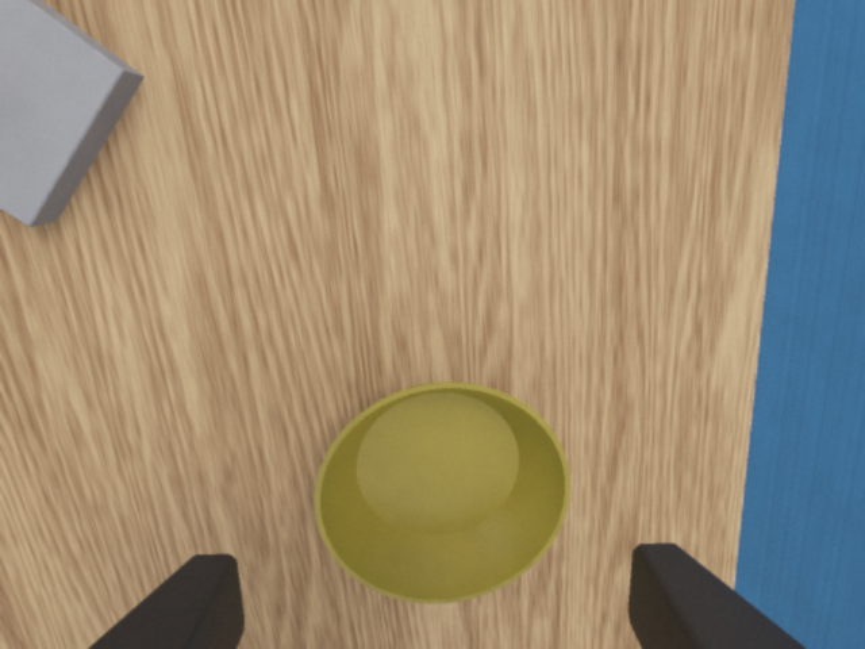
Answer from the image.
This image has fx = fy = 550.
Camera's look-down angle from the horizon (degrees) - 72 degrees
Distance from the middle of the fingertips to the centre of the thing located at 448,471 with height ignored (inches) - 1.6 in
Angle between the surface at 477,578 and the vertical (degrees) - 25 degrees
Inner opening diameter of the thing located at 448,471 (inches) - 3.1 in
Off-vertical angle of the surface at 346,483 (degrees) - 31 degrees
